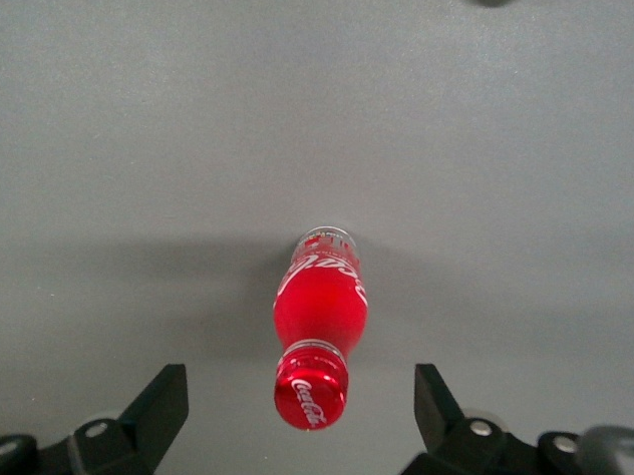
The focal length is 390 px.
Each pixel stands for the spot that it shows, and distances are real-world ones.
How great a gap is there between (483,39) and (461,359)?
10.11 inches

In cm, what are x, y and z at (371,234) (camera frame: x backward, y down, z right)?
(-31.2, -0.2, 4.4)

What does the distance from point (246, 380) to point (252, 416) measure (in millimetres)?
38

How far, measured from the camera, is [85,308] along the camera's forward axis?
33.6 centimetres

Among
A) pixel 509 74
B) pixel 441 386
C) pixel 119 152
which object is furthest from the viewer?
pixel 119 152

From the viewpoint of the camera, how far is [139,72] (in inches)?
11.43

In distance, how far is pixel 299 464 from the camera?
364 millimetres

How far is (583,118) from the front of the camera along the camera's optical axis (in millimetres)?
287

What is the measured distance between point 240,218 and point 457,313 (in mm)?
198

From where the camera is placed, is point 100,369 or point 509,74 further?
point 100,369

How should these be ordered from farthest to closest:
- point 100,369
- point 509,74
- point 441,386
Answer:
1. point 100,369
2. point 509,74
3. point 441,386

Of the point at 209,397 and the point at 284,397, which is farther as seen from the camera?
the point at 209,397

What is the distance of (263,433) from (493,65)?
0.366m

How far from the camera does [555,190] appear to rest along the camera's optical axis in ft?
0.983

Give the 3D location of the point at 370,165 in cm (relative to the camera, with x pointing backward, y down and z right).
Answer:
(-30.0, -5.6, 4.2)

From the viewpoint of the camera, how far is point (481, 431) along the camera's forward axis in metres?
0.092

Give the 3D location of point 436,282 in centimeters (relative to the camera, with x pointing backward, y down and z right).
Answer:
(-31.9, 3.7, 9.9)

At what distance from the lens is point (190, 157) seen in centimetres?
30.3

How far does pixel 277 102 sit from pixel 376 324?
19.7 centimetres

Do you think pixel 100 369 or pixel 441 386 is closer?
pixel 441 386

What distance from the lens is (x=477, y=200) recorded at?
303 millimetres

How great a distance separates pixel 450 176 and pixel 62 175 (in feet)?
1.014

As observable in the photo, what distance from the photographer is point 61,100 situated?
29.7 centimetres
